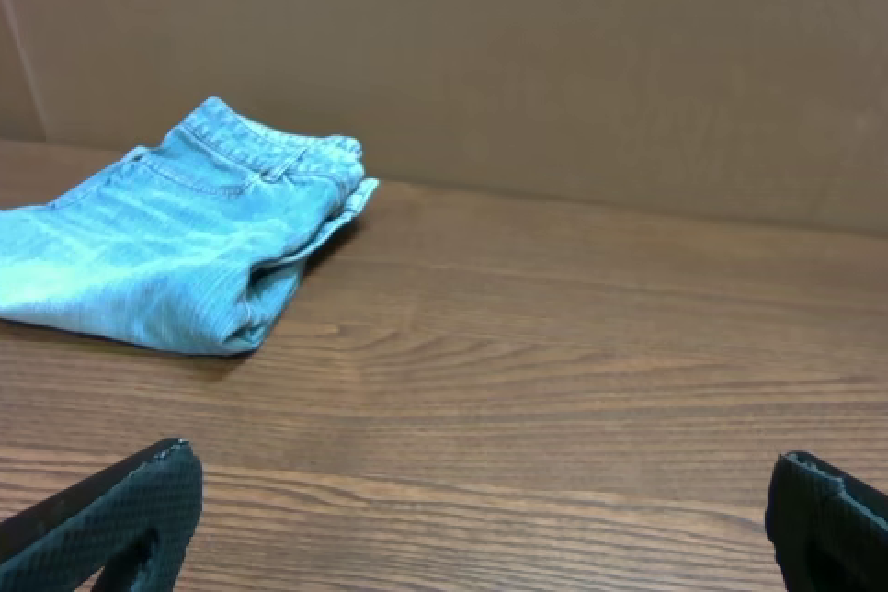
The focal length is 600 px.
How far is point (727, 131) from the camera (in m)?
0.586
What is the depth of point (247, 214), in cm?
44.9
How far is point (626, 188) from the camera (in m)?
0.625
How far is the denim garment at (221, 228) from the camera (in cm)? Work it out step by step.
Actual span ≈ 25.5 cm
Opposite edges: (13, 319), (362, 167)
Apparent span = √((362 - 13)² + (319 - 167)²) = 381 px
Depth = focal length · actual span / apparent span = 600 · 25.5 / 381 = 40.2 cm
